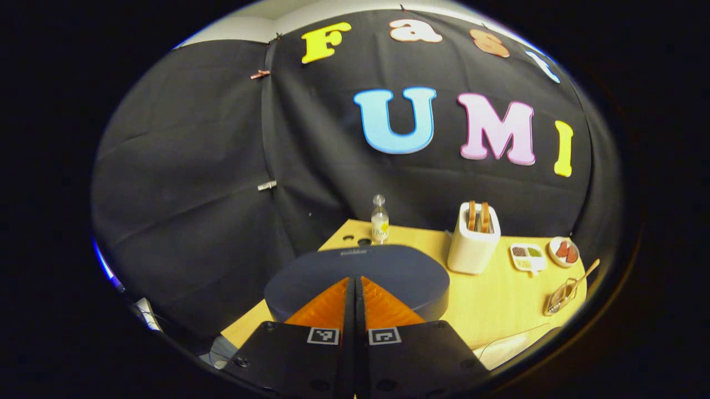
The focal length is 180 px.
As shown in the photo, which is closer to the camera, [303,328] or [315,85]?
[303,328]

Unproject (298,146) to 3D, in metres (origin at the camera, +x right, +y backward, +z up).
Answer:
(-0.288, -0.816, 0.332)

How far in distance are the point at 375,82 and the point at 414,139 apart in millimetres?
320

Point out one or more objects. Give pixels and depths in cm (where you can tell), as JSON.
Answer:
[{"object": "wooden spoon", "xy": [594, 266]}, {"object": "white toaster", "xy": [471, 246], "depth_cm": 39.9}, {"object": "wire chopstick holder", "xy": [559, 292]}, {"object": "rice tray", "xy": [505, 349]}, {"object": "wooden table", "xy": [500, 293]}, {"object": "small bottle", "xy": [380, 221], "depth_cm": 63.4}]

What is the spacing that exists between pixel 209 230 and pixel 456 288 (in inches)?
38.44

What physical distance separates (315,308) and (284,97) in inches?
39.88

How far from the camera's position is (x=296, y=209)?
95.0cm

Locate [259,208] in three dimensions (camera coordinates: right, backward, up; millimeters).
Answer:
(-505, -837, -24)

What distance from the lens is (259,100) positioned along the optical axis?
739mm

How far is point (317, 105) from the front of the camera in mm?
689

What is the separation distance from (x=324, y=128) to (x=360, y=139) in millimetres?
185

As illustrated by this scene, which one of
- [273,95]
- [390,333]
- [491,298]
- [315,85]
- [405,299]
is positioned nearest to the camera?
[390,333]

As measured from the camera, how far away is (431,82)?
48.2 cm

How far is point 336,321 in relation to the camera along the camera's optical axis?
7.9 cm

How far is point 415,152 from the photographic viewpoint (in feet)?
2.093

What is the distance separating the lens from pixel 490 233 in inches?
15.32

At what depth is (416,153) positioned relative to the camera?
63.7 centimetres

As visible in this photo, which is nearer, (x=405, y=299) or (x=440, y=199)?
(x=405, y=299)
